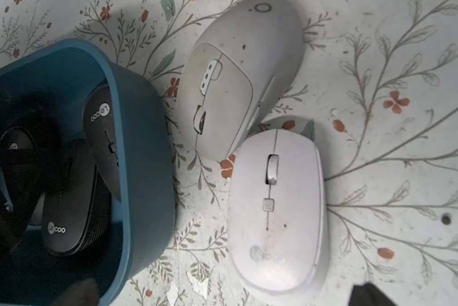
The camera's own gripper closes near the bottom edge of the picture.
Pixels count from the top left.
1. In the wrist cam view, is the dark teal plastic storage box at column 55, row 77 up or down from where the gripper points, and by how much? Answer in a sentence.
In the wrist view, the vertical jog that puts the tool tip in line with the dark teal plastic storage box is 9 millimeters up.
